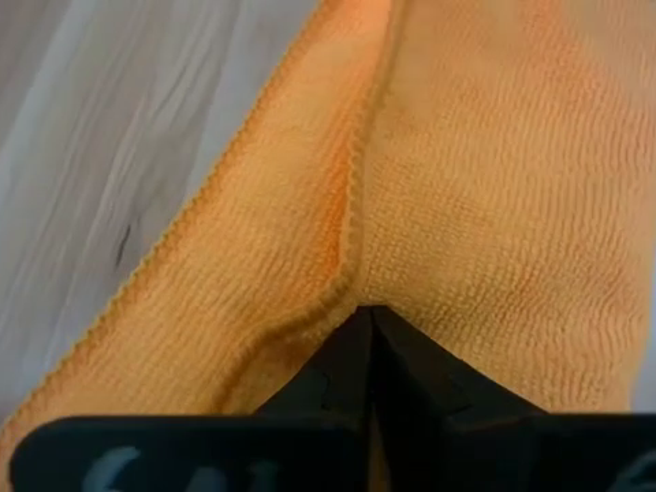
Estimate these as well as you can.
Please report the distance between the lens and the spot at [480, 305]. [cm] Answer in a sentence.
=> The photo places the spot at [480, 305] at a depth of 10.7 centimetres.
How far off is the spot at [86, 110] from the spot at [634, 324], in cm? Answer in a sentence.
=> Going straight from the spot at [634, 324] to the spot at [86, 110] covers 14.1 centimetres.
Is the spot at [323, 327] more distant from the camera than 20 centimetres? Answer yes or no.
=> no
how far away is the spot at [86, 110] from the camera in this shot
[cm] Answer in a sentence.
=> Looking through the camera, the spot at [86, 110] is about 9.9 centimetres away.
How far away does the spot at [634, 324] sit from the point where this was shot, in cm? Tell me briefly.
=> The depth of the spot at [634, 324] is 11.0 centimetres.
Depth estimate for the spot at [567, 402], please. [cm] Answer in a sentence.
=> Along the camera's viewing axis, the spot at [567, 402] is 10.3 centimetres out.
